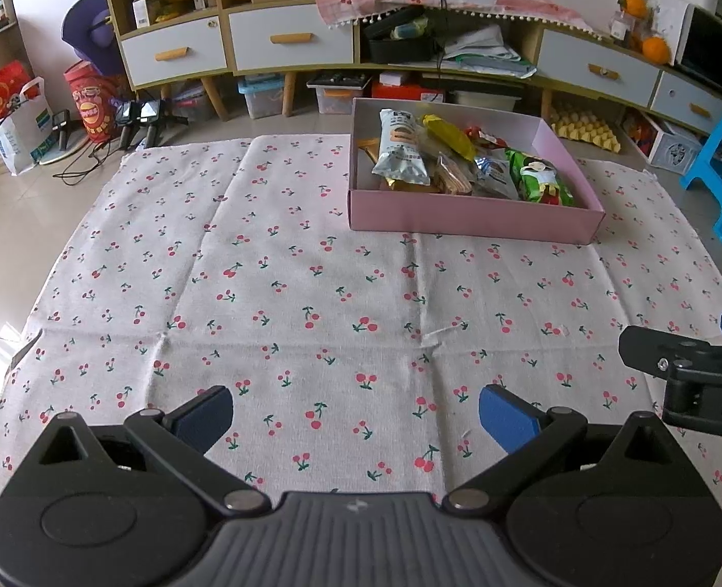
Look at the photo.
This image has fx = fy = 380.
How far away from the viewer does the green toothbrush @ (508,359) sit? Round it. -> I'd need a view that shows the green toothbrush, and this one doesn't.
